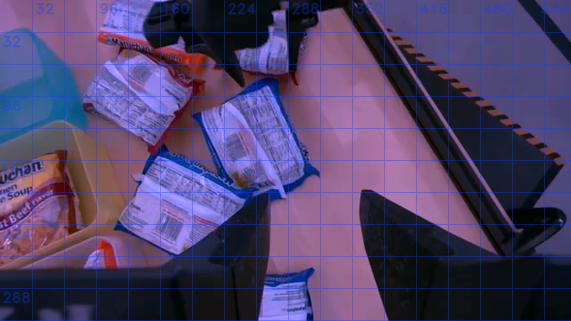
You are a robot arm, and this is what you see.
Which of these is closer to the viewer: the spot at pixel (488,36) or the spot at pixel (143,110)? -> spot at pixel (143,110)
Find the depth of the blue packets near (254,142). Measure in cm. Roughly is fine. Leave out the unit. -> 34
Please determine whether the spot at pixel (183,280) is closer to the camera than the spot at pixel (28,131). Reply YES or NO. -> YES
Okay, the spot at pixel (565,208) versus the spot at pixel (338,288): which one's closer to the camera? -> spot at pixel (338,288)
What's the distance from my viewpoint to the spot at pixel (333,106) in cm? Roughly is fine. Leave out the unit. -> 39
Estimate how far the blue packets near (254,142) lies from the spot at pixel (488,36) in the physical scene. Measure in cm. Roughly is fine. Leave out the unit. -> 153
